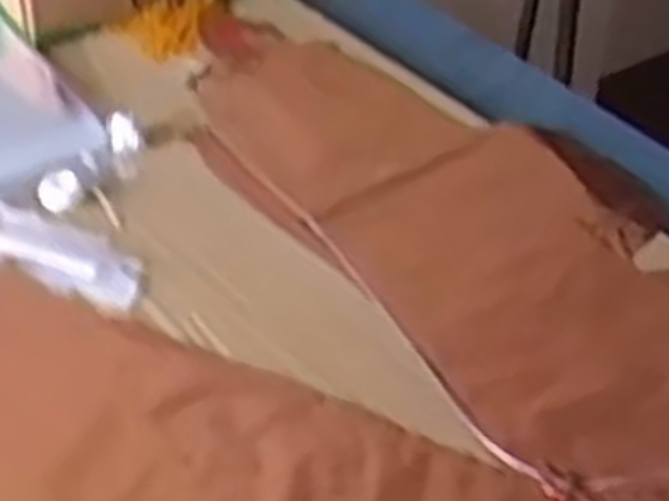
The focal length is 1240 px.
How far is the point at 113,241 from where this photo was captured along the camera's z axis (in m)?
0.64

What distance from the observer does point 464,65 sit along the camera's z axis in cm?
81.3

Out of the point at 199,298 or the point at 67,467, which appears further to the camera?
the point at 199,298

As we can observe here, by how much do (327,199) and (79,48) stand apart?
218 millimetres

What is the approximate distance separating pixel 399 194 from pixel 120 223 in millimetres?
148

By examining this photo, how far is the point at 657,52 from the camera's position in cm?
271.7

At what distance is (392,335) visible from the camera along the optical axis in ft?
1.95

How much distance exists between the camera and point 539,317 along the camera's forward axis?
608mm

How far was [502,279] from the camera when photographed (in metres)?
0.62

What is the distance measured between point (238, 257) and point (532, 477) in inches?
7.65

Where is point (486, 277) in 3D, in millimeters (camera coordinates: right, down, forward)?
(77, 14, 624)

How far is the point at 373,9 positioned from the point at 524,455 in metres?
0.39

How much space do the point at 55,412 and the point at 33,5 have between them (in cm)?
31.2

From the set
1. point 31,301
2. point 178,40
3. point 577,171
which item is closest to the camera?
point 31,301

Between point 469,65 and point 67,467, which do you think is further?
point 469,65

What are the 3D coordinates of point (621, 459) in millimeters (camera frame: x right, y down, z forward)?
(126, 91, 539)

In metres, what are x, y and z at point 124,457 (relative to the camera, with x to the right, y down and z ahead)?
(-0.089, 0.088, 0.532)

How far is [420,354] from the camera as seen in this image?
0.59 m

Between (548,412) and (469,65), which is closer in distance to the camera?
(548,412)

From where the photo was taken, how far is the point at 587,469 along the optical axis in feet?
1.75

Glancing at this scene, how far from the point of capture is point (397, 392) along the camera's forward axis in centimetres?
56.7

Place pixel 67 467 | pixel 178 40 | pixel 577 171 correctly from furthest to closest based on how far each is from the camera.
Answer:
1. pixel 178 40
2. pixel 577 171
3. pixel 67 467

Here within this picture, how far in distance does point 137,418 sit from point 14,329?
0.269 ft
